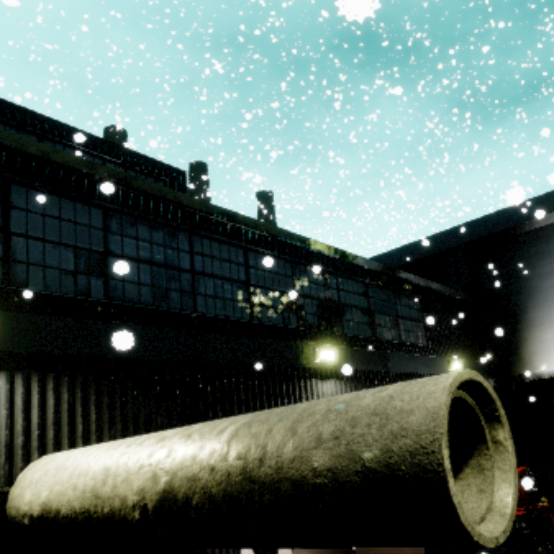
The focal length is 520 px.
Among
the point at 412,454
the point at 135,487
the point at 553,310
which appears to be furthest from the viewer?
the point at 553,310

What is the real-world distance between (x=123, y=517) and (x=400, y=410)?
2.89 meters

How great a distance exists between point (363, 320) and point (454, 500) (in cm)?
968

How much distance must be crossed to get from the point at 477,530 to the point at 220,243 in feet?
24.8

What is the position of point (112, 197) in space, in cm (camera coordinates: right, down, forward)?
(-226, -109, 827)

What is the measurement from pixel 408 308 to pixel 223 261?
20.8 ft

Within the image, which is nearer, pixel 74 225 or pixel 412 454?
pixel 412 454

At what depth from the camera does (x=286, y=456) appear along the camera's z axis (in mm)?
3439

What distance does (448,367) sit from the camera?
47.1 ft

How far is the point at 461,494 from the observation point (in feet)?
10.8

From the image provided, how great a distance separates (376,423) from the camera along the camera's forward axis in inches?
120

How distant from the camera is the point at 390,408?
10.0ft

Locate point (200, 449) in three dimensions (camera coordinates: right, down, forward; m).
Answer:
(-0.56, 1.36, 4.15)

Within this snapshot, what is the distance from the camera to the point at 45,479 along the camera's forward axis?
18.8 ft

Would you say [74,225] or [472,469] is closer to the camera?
[472,469]

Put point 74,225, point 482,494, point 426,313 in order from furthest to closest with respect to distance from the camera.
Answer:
1. point 426,313
2. point 74,225
3. point 482,494

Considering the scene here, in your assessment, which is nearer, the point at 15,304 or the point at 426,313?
the point at 15,304

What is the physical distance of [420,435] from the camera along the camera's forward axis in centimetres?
277

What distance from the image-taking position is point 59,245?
7.64 meters

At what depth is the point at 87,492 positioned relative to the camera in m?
5.04

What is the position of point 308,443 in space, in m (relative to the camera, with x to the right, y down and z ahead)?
(0.22, 1.09, 3.35)

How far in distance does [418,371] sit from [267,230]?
19.0ft

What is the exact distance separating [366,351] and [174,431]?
24.6ft
